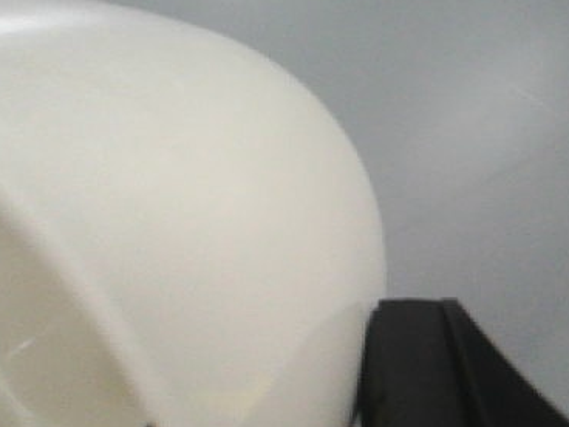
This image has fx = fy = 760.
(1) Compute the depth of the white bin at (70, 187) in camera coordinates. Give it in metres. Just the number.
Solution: 0.082
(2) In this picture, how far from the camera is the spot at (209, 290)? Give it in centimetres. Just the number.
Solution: 8.8
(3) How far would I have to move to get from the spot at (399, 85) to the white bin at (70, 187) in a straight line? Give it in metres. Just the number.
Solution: 1.446
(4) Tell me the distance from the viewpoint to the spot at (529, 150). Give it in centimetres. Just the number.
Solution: 138.9
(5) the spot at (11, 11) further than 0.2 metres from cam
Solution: no
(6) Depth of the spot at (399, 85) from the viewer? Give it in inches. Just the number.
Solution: 58.5
